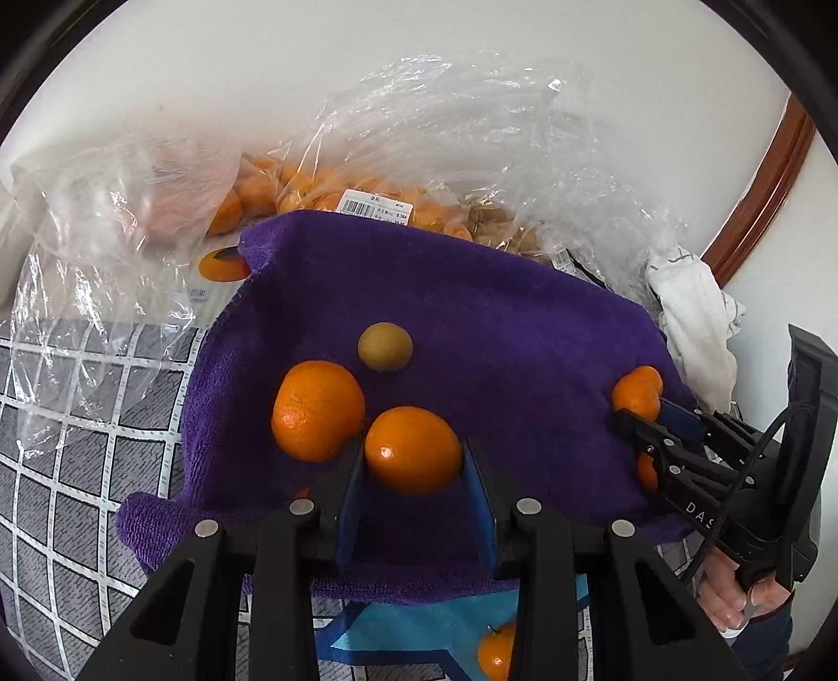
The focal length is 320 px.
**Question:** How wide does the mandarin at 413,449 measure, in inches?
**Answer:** 1.4 in

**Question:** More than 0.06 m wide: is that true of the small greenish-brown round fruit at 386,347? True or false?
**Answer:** False

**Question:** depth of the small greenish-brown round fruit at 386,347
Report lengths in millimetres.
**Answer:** 160 mm

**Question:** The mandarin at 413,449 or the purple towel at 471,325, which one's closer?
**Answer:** The mandarin

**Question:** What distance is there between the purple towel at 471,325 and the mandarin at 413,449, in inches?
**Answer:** 5.2 in

